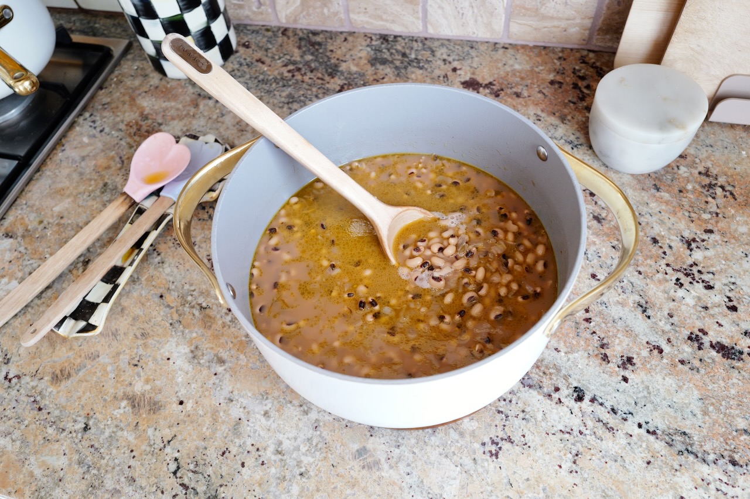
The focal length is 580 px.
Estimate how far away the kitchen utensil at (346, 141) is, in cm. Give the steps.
Edges: (276, 373), (531, 121)
Real size ≈ 29.7 cm
Apparent size = sqrt((531 - 276)^2 + (373 - 121)^2) = 359 px
Distance = focal length * real size / apparent size = 580 * 29.7 / 359 = 48.0 cm
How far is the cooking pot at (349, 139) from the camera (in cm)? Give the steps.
Edges: (272, 370), (527, 118)
Real size ≈ 29.7 cm
Apparent size = sqrt((527 - 272)^2 + (370 - 118)^2) = 359 px
Distance = focal length * real size / apparent size = 580 * 29.7 / 359 = 48.0 cm
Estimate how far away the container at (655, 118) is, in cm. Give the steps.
Edges: (589, 116), (706, 115)
Real size ≈ 11.7 cm
Apparent size = sqrt((706 - 589)^2 + (116 - 115)^2) = 117 px
Distance = focal length * real size / apparent size = 580 * 11.7 / 117 = 58.0 cm
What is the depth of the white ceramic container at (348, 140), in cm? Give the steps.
Edges: (270, 366), (524, 116)
Real size ≈ 29.5 cm
Apparent size = sqrt((524 - 270)^2 + (366 - 116)^2) = 356 px
Distance = focal length * real size / apparent size = 580 * 29.5 / 356 = 48.1 cm
